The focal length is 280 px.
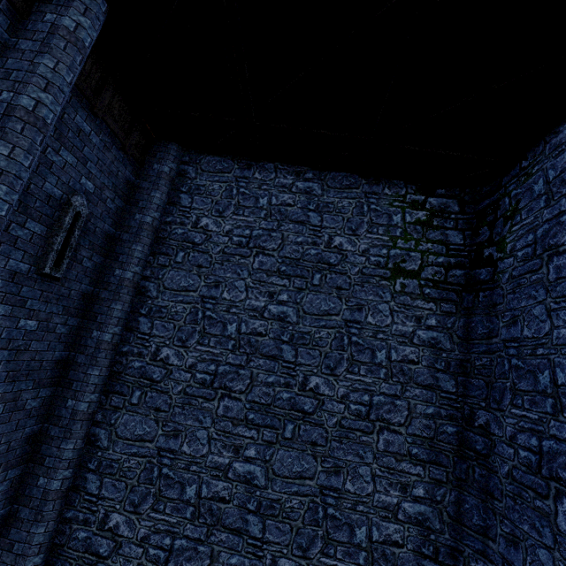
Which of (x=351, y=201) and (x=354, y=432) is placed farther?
(x=351, y=201)

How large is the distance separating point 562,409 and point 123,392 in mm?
8039

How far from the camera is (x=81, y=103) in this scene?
18.0ft

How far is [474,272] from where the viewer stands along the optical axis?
6629 millimetres

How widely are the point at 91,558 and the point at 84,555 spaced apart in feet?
0.52

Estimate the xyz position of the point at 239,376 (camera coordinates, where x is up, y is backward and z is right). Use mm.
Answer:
(-2125, -6445, -997)

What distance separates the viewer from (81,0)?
439 centimetres

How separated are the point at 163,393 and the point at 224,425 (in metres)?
1.58

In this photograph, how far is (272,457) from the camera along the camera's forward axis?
600 cm

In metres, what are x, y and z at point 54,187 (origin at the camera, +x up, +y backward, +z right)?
(1.78, -5.26, -4.25)

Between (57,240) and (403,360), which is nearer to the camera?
(57,240)

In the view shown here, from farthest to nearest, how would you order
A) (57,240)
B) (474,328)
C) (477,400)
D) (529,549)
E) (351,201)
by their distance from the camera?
(351,201)
(474,328)
(477,400)
(57,240)
(529,549)

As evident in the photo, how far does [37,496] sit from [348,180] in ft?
32.4

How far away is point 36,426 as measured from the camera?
230 inches

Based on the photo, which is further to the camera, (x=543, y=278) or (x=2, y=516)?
(x=2, y=516)

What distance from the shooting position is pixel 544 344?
4578mm

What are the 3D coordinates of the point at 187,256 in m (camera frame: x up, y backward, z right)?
(0.67, -7.23, -2.43)

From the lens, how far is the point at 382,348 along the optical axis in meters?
6.49

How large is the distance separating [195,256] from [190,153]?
3147mm

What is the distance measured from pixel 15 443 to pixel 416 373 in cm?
825

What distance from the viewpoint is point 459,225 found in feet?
23.4

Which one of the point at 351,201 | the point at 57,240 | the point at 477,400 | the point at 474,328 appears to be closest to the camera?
the point at 57,240

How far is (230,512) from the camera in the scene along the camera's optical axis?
18.9 feet
